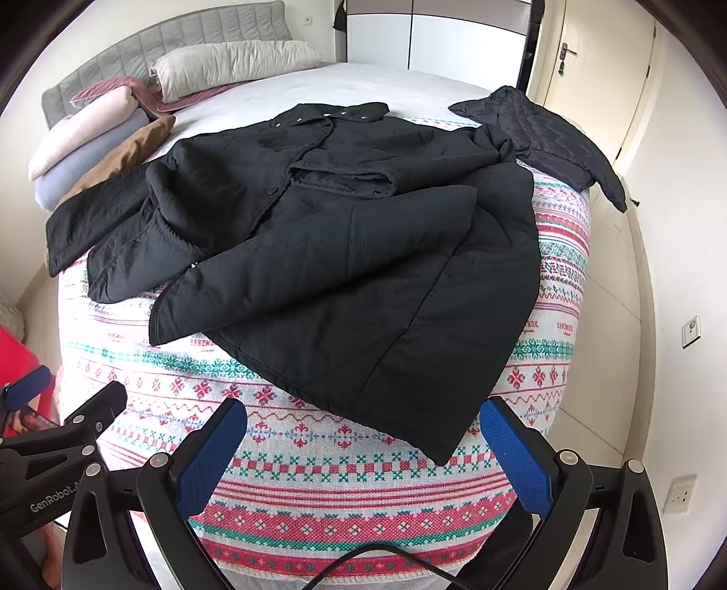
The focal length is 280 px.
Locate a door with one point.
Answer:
(591,68)

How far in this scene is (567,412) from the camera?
0.658 meters

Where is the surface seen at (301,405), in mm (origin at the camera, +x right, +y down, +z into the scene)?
(-49, 68, 208)

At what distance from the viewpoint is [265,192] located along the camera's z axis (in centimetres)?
31.4

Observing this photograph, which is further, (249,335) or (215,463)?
(249,335)

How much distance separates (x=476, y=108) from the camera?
54.7cm

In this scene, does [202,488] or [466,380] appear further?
[466,380]

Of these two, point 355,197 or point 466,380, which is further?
point 355,197

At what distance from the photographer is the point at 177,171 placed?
1.026 feet

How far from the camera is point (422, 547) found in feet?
0.459

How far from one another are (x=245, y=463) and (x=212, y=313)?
120 millimetres

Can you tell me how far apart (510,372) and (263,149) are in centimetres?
45.1

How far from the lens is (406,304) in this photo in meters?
0.231

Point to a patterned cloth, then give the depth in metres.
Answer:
(346,477), 0.169 metres

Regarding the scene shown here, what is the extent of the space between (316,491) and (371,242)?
0.628 ft

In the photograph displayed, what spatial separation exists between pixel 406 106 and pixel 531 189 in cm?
53.0

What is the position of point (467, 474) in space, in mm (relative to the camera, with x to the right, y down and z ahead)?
(75, 113, 172)

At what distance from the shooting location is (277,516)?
0.148 meters

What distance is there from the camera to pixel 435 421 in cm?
16.7

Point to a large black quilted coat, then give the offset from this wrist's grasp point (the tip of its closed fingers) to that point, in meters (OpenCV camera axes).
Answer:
[346,254], offset (-0.016, -0.087, 0.090)
